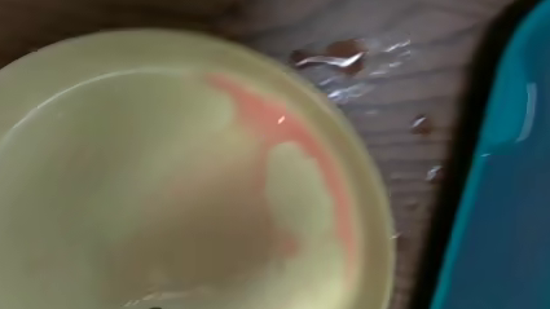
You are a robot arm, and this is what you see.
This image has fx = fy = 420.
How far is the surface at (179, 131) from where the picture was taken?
about 18.1 cm
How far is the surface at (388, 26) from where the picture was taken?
about 18.2 cm
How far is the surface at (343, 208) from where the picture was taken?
about 18.1 cm
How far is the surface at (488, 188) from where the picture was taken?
about 19.5 cm
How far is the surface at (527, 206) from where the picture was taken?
about 19.7 cm
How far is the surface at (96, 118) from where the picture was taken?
about 18.2 cm
